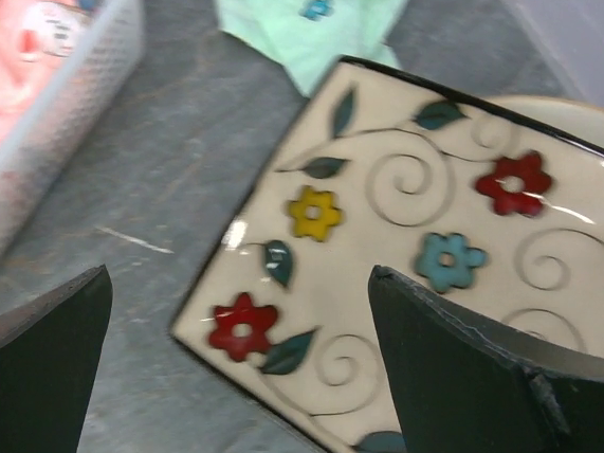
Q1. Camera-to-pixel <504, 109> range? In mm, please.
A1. 274

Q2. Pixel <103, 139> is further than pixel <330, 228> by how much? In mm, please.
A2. 111

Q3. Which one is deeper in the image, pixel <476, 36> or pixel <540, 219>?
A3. pixel <476, 36>

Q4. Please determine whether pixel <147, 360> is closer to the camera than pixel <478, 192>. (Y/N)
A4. N

